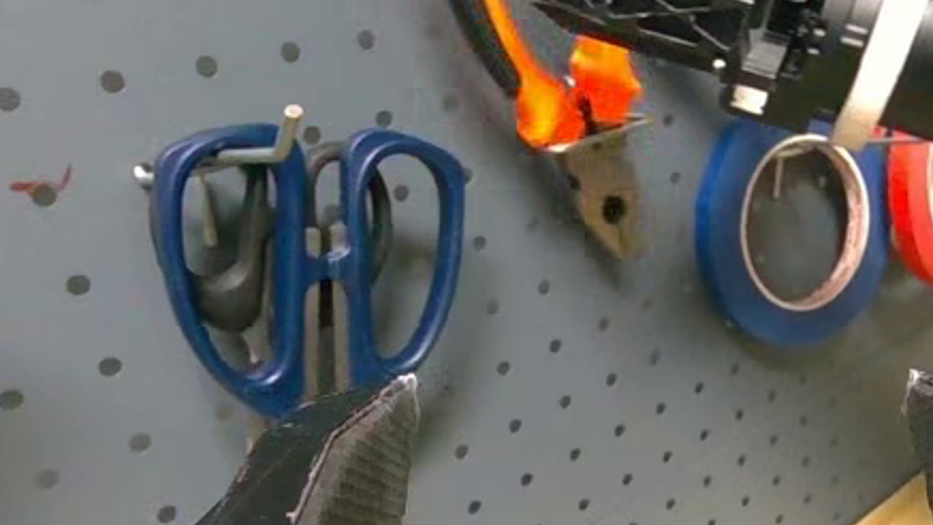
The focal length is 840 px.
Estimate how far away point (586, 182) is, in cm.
28.9
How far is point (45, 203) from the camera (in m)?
0.22
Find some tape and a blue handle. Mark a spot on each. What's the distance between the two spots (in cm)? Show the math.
Tape: pixel (748, 146), depth ≈ 35.3 cm
Blue handle: pixel (368, 150), depth ≈ 22.7 cm
Offset in the image plane ≈ 13.1 cm
Depth offset = 35.3 - 22.7 = 12.6 cm
Straight-line distance = sqrt(offset in the image plane^2 + depth offset^2) = sqrt(13.1^2 + 12.6^2) = 18.2 cm
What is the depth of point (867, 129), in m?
0.23
